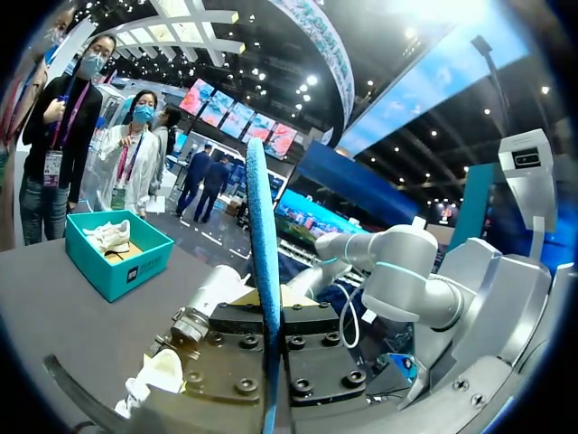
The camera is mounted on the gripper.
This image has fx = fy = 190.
The surface at column 242, row 227 sits deeper in the scene than the surface at column 172, row 314, by 5.16 m.
The surface at column 352, row 128 sits deeper in the scene than the surface at column 421, row 350, by 4.65 m.
The surface at column 252, row 121 sits deeper in the scene than the surface at column 232, row 243, by 1.81 m.
distance from the surface at column 377, row 150 to the surface at column 242, row 227 is roughly 5.01 m
The surface at column 377, row 150 has a depth from the camera of 5.53 m.
